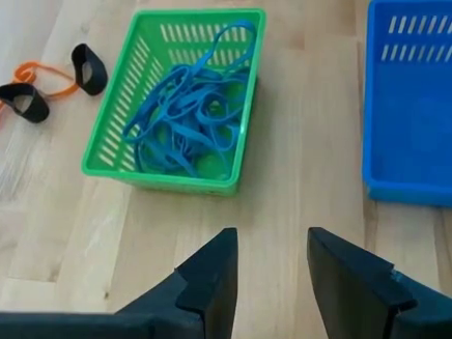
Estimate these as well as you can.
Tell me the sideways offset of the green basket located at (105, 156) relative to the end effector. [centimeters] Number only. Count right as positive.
-11.2
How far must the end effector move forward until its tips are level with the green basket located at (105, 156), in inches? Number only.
5.8
